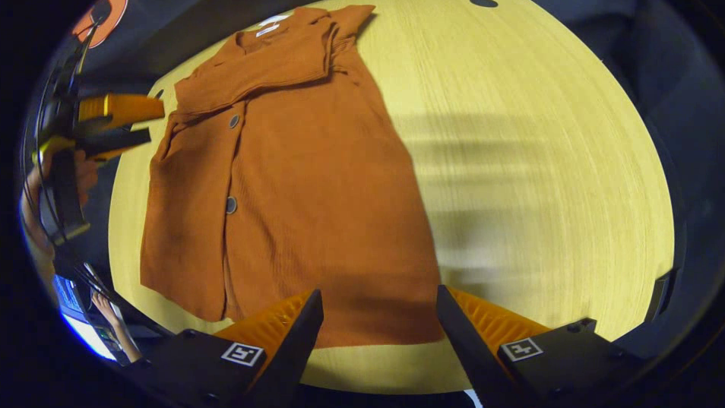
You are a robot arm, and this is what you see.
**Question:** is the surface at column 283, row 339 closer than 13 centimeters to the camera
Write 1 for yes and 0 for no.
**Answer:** 1

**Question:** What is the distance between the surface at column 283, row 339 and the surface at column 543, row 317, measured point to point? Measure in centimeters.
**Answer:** about 21.4 centimeters

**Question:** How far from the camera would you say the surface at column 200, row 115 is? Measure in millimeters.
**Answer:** about 312 millimeters

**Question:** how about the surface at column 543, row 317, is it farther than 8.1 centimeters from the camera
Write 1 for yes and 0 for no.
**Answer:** 1

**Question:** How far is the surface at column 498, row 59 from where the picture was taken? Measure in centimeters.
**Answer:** about 22.4 centimeters

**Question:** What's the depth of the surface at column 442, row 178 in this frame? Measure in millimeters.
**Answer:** about 213 millimeters

